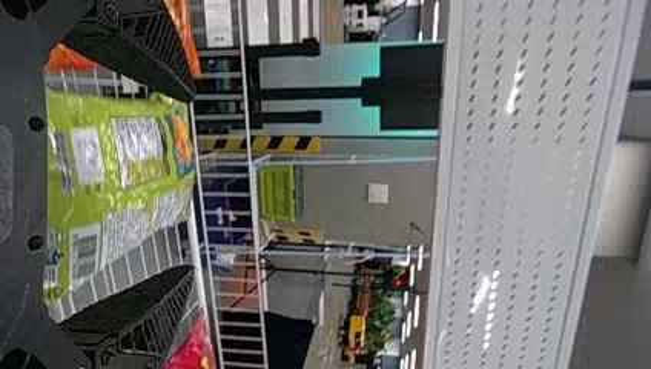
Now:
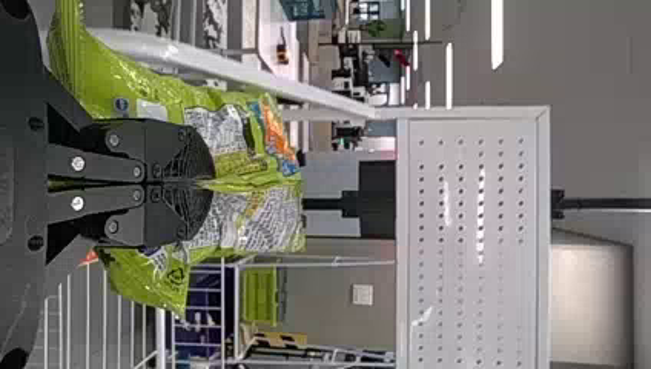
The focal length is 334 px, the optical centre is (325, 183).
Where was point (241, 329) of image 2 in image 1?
[261, 225]
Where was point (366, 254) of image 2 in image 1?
[384, 152]
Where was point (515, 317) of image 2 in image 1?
[573, 155]
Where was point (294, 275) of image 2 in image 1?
[310, 176]
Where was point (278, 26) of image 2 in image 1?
out of view
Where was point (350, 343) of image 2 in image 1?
[365, 238]
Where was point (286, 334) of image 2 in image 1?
[303, 230]
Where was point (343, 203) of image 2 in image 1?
[363, 90]
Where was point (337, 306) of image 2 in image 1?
[352, 204]
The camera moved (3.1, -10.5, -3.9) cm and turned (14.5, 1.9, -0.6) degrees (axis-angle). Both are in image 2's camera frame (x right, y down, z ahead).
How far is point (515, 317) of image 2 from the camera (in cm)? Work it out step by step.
In image 1: (573, 155)
Lens distortion: small
Corrected for the turn = (573, 155) rotated by (-14.5, -1.9, 0.6) degrees = (559, 242)
Shift in y = 242 - 317 = -75 px
Pixels from centre = 242 - 183 = 59 px
Depth = (focal length × move down - pixels from centre × move ahead) / shift = (334 × (-10.5) - 59 × (-3.9)) / (-75) = (-3507 - (-230.1)) / (-75) = -3276.9 / (-75) = 43.7 cm
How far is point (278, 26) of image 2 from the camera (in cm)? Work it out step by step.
In image 1: out of view, so can't triangulate
Depth ≈ 156.3 cm
